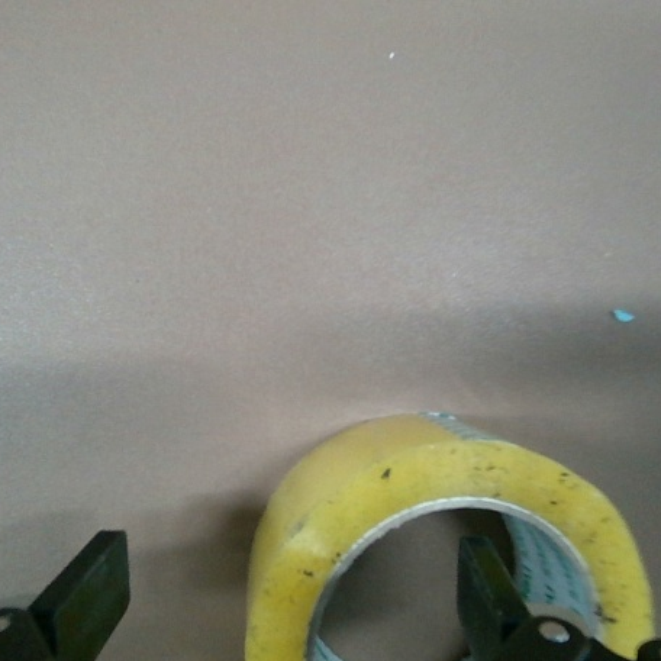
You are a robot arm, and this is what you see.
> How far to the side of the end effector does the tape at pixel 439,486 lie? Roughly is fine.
Right: 4 centimeters
